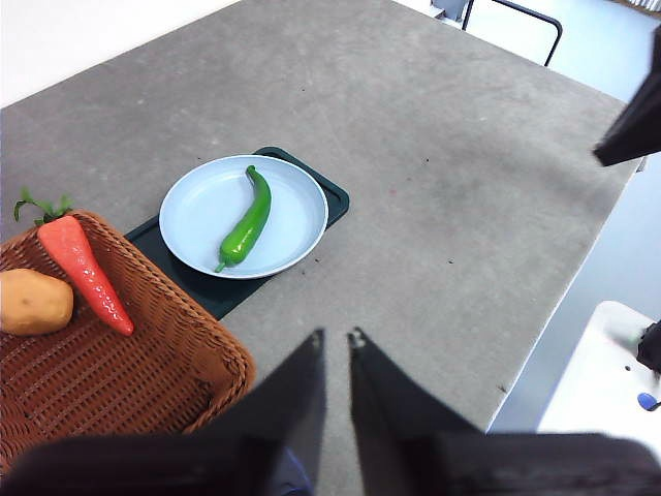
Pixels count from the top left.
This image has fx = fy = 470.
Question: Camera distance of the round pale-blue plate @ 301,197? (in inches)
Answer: 24.1 inches.

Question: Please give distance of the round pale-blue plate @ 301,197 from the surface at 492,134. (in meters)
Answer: 0.327 meters.

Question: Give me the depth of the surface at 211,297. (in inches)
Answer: 20.2 inches.

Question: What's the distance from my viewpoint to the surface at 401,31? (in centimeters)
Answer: 89.1 centimeters.

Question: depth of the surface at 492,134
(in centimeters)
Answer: 72.6 centimeters.

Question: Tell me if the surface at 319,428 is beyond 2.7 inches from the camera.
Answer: Yes.

